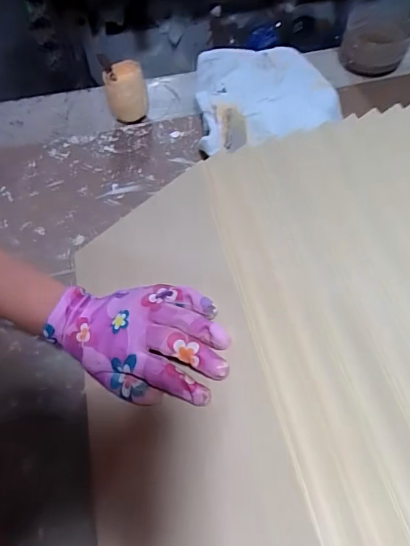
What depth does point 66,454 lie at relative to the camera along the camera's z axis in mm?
383

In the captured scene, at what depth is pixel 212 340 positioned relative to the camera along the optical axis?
317 mm

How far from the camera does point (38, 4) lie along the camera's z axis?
3.781ft

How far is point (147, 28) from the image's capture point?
154.9 cm

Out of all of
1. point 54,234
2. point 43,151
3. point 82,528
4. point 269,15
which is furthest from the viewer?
point 269,15

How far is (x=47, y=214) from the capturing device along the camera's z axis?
1.802 ft

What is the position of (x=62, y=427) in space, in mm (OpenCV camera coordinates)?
(-141, 154, 397)

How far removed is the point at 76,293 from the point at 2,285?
0.066 m

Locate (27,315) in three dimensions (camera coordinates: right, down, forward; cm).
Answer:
(-16.3, 3.9, 36.9)

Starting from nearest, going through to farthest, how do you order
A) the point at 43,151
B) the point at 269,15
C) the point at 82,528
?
the point at 82,528 → the point at 43,151 → the point at 269,15

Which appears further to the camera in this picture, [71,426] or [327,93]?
[327,93]

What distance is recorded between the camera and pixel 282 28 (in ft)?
4.815

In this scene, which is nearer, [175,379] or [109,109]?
[175,379]

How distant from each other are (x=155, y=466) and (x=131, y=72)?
1.756 feet

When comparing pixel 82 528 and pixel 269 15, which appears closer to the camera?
pixel 82 528

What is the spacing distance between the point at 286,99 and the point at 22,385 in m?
0.537

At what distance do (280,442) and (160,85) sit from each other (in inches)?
23.63

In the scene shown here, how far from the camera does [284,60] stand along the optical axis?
683 mm

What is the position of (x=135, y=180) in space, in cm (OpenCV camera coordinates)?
(-9.9, -13.1, 57.5)

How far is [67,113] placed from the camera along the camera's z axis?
665 millimetres

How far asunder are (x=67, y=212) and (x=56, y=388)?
24.2 cm

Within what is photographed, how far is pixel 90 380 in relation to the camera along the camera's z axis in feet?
1.361

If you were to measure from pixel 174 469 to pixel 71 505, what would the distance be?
118mm
